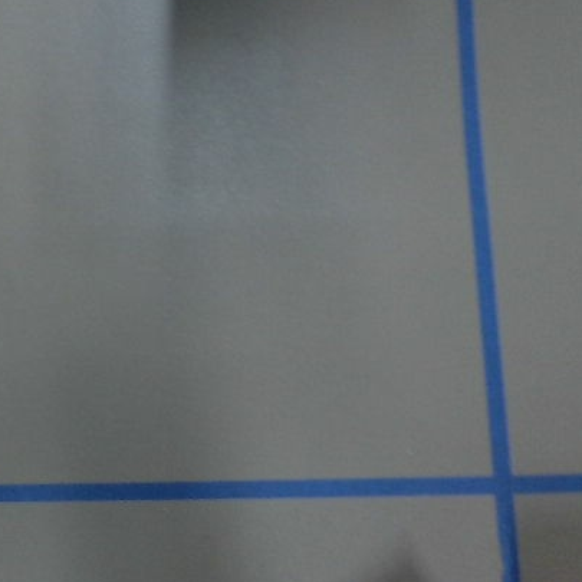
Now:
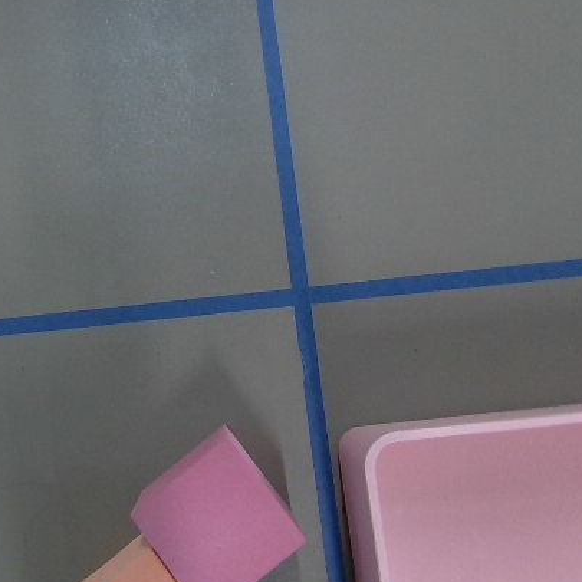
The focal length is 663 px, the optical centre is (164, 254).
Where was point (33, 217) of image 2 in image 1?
[223, 382]
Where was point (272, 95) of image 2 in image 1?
[476, 274]
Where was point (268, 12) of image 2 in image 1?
[473, 186]
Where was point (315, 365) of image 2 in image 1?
[515, 568]
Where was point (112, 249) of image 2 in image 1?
[304, 423]
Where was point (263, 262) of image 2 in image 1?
[463, 451]
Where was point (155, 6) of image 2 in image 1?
[356, 171]
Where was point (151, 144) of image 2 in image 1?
[348, 315]
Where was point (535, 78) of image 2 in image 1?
out of view
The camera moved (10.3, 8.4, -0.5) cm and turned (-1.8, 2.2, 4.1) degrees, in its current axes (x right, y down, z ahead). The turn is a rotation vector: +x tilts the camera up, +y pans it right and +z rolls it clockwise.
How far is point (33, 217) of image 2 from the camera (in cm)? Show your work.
In image 1: (223, 382)
Lens distortion: small
Corrected for the turn = (223, 382) rotated by (1.8, -2.2, -4.1) degrees = (205, 357)
Parallax in x = 205 − 33 = 172 px
Pixels from centre = 205 − 164 = 41 px
Depth = (focal length × move right − pixels from centre × move ahead) / parallax = (663 × 10.3 − 41 × (-0.5)) / 172 = (6828.9 − (-20.5)) / 172 = 6849.4 / 172 = 39.8 cm
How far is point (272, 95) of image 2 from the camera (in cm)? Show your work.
In image 1: (476, 274)
Lens distortion: small
Corrected for the turn = (476, 274) rotated by (1.8, -2.2, -4.1) degrees = (445, 232)
Parallax in x = 445 − 272 = 173 px
Pixels from centre = 445 − 164 = 281 px
Depth = (focal length × move right − pixels from centre × move ahead) / parallax = (663 × 10.3 − 281 × (-0.5)) / 173 = (6828.9 − (-140.5)) / 173 = 6969.4 / 173 = 40.3 cm
